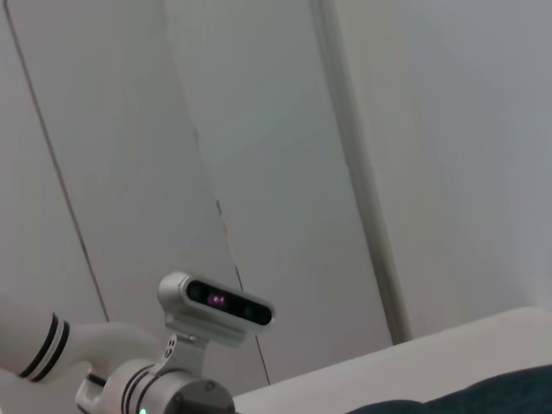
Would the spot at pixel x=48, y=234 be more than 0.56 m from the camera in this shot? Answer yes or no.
yes

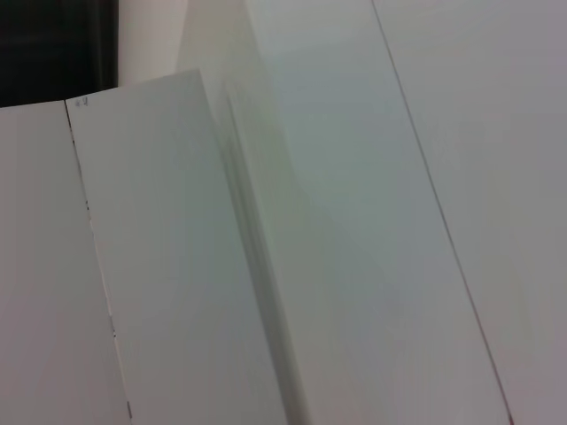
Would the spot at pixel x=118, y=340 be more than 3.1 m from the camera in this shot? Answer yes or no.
no

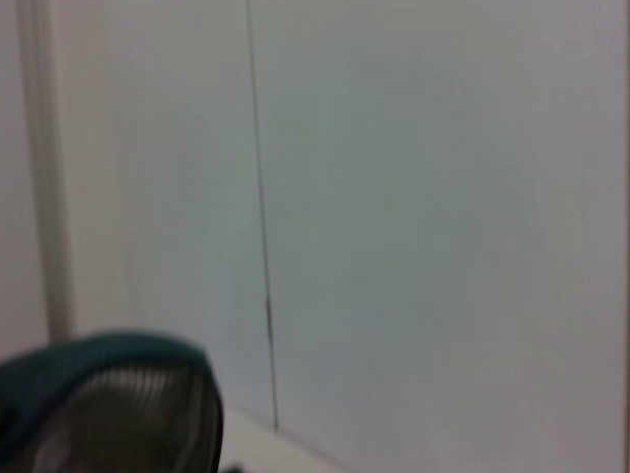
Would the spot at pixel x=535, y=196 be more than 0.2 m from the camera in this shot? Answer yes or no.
yes

